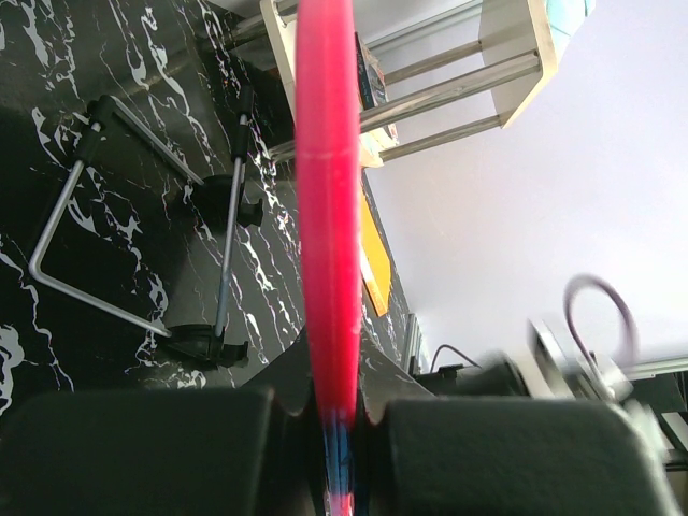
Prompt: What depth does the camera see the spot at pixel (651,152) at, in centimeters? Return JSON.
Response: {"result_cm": 98.3}

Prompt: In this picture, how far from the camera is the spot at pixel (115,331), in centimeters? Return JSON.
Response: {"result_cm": 26.1}

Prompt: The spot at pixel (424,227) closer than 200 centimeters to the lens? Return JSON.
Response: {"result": true}

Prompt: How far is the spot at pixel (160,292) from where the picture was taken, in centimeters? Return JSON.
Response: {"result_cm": 30.7}

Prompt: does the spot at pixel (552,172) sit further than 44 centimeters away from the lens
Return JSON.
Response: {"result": true}

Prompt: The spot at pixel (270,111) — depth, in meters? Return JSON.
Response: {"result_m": 0.590}

